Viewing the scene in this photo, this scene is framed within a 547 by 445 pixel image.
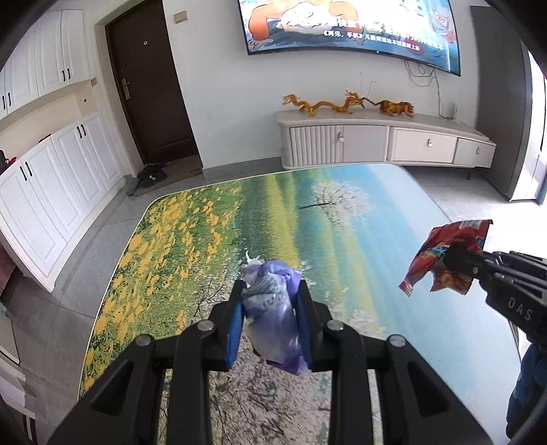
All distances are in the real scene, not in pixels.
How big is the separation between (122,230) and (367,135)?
1.722 m

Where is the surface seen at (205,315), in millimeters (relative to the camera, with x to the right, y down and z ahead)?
(-75, 97, 219)

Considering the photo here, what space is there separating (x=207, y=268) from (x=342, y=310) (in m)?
0.178

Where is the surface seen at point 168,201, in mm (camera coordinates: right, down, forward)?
(-227, -64, 425)

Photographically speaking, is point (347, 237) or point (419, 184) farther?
point (419, 184)

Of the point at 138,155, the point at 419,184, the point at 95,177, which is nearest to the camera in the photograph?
the point at 419,184

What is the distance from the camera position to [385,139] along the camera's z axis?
3.283ft

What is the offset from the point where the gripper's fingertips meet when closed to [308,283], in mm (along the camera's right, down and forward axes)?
(43, 25, 102)

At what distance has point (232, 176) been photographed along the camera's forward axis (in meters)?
1.470

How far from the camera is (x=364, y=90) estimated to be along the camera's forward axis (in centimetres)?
102.4

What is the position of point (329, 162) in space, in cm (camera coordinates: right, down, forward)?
(33.3, -38.7, 112.4)

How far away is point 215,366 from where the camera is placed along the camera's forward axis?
62mm

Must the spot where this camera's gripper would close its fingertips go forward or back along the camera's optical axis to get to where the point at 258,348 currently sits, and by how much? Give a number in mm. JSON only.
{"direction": "back", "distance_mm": 34}

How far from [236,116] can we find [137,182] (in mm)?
1206

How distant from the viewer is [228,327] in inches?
2.96

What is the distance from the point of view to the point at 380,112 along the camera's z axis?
1042 millimetres

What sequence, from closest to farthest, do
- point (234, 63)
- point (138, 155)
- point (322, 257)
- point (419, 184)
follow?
point (322, 257), point (419, 184), point (234, 63), point (138, 155)

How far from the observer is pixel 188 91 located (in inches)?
42.39

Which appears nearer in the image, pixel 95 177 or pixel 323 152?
pixel 323 152

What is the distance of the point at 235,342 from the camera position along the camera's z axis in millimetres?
76

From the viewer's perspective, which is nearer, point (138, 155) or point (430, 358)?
point (430, 358)

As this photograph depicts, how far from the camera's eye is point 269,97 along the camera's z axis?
1108 mm

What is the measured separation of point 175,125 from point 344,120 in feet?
5.366

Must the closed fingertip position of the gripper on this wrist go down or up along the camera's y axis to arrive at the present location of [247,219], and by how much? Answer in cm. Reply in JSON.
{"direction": "up", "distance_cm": 5.1}

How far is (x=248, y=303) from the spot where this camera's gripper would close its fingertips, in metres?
0.035

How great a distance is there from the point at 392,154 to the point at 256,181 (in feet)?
3.511

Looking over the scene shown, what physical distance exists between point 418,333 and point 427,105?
1.698 m
